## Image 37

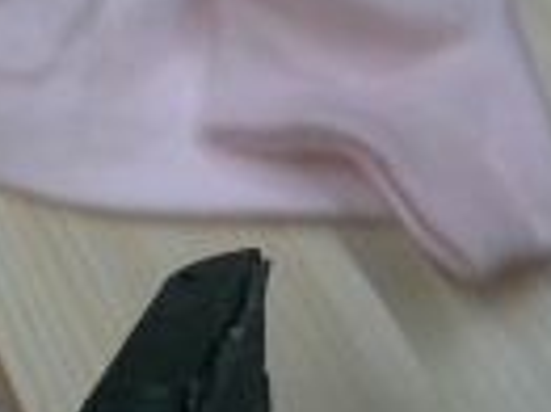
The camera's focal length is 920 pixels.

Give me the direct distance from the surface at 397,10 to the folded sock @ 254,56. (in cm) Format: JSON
{"result_cm": 3.0}
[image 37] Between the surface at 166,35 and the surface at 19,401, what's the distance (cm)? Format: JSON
{"result_cm": 7.5}
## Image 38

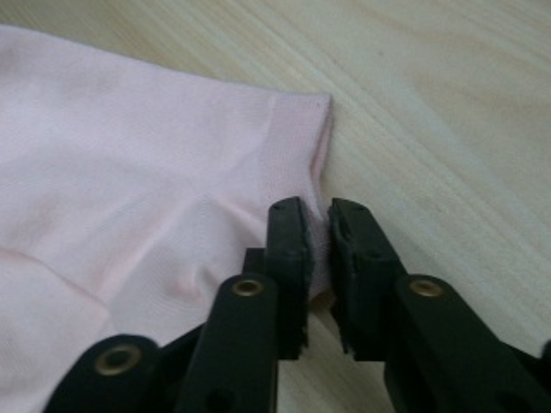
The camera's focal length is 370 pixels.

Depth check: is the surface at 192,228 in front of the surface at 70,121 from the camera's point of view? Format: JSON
{"result": true}
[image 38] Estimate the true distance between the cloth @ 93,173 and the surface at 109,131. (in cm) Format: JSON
{"result_cm": 1.5}
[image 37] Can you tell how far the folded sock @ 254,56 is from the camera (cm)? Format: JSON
{"result_cm": 18.1}
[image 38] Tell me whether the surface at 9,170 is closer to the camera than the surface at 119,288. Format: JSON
{"result": false}
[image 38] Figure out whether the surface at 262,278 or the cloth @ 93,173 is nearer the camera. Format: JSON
{"result": "surface at 262,278"}
